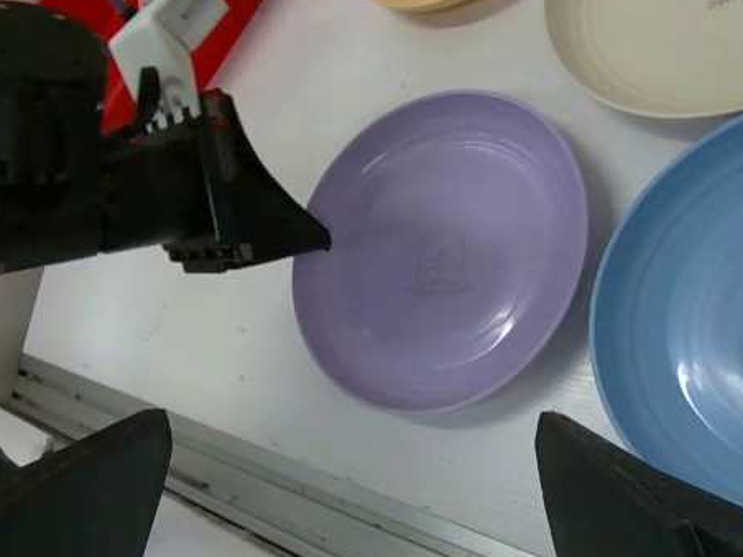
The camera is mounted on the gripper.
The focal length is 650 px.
**Pushing it toward the image centre, which direction does the blue plate at [738, 319] go: right or left?
A: left
B: right**
A

**Should the operator aim the camera further right or left to frame the blue plate at [738, 319] in the middle?
A: left
B: right**
B

